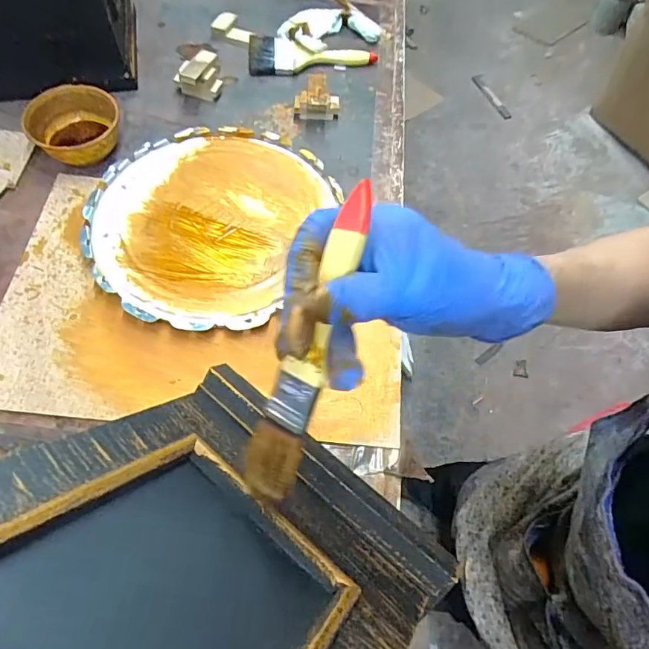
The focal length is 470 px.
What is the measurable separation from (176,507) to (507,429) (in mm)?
1119

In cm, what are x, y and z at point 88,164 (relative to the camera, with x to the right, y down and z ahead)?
(-30.8, -20.9, 60.7)

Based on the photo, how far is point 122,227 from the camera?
555 millimetres

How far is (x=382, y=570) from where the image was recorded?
0.26 metres

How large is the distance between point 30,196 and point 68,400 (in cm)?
29.2

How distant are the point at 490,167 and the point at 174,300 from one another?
4.657 ft

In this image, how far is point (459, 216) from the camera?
1.53m

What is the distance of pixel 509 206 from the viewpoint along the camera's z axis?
5.016ft

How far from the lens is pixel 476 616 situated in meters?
0.60

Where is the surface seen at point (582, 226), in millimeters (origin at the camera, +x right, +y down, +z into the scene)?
(814, -308, 1493)

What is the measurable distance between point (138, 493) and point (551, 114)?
1842 millimetres

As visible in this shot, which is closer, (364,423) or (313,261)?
(313,261)

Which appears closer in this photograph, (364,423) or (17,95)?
(364,423)

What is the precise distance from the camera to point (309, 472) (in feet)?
0.97

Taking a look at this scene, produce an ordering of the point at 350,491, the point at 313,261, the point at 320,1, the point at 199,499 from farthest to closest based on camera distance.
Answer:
the point at 320,1
the point at 350,491
the point at 199,499
the point at 313,261

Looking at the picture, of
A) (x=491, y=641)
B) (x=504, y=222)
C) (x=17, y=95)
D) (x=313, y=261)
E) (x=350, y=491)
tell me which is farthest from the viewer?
(x=504, y=222)

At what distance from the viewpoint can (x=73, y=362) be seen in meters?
0.48

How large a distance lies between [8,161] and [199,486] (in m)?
0.57

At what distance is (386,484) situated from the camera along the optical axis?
44.5 centimetres

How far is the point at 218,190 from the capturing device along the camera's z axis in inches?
23.31

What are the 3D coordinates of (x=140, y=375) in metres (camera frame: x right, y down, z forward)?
(-0.193, 0.054, 0.481)

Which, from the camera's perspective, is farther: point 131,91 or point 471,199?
point 471,199

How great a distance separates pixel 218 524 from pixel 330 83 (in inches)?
25.99
